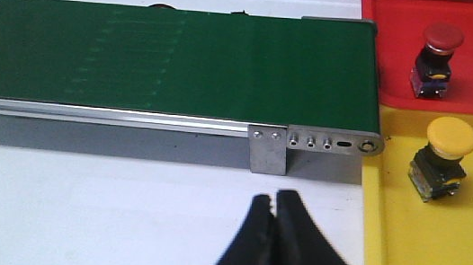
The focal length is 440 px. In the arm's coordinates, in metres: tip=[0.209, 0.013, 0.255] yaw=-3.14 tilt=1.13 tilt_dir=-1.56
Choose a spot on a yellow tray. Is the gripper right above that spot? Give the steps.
Yellow tray: pixel (468, 260)
Going straight down, the gripper lands: below the image
Offset right in the image ≈ 0.146 m
Offset up in the image ≈ 0.102 m
Image right, in the arm's axes = (cos(yaw), sin(yaw)) = (cos(-3.14), sin(-3.14)) = (-1.000, -0.002)
Image up, in the arm's axes = (-sin(yaw), cos(yaw)) = (0.002, -1.000)
Move = offset right × image right + offset up × image up = 0.146 × (-1.000, -0.002) + 0.102 × (0.002, -1.000) = (-0.146, -0.102) m
New position = tip + move = (0.209, 0.013) + (-0.146, -0.102) = (0.063, -0.089) m
Length of the move = √((-0.146)² + (-0.102)²) = 0.178 m
Lined up (within 0.02 m)? 0.178 ≥ 0.02, so no
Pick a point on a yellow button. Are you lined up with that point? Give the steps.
Yellow button: pixel (450, 135)
Going straight down, the gripper lands: below the image
Offset right in the image ≈ 0.132 m
Offset up in the image ≈ 0.169 m
Image right, in the arm's axes = (cos(yaw), sin(yaw)) = (cos(-3.14), sin(-3.14)) = (-1.000, -0.002)
Image up, in the arm's axes = (-sin(yaw), cos(yaw)) = (0.002, -1.000)
Move = offset right × image right + offset up × image up = 0.132 × (-1.000, -0.002) + 0.169 × (0.002, -1.000) = (-0.132, -0.169) m
New position = tip + move = (0.209, 0.013) + (-0.132, -0.169) = (0.077, -0.156) m
Length of the move = √((-0.132)² + (-0.169)²) = 0.214 m
Lined up (within 0.02 m)? 0.214 ≥ 0.02, so no
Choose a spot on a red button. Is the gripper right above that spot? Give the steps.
Red button: pixel (445, 36)
Going straight down, the gripper lands: below the image
Offset right in the image ≈ 0.160 m
Offset up in the image ≈ 0.290 m
Image right, in the arm's axes = (cos(yaw), sin(yaw)) = (cos(-3.14), sin(-3.14)) = (-1.000, -0.002)
Image up, in the arm's axes = (-sin(yaw), cos(yaw)) = (0.002, -1.000)
Move = offset right × image right + offset up × image up = 0.160 × (-1.000, -0.002) + 0.290 × (0.002, -1.000) = (-0.159, -0.290) m
New position = tip + move = (0.209, 0.013) + (-0.159, -0.290) = (0.050, -0.277) m
Length of the move = √((-0.159)² + (-0.290)²) = 0.331 m
Lined up (within 0.02 m)? 0.331 ≥ 0.02, so no
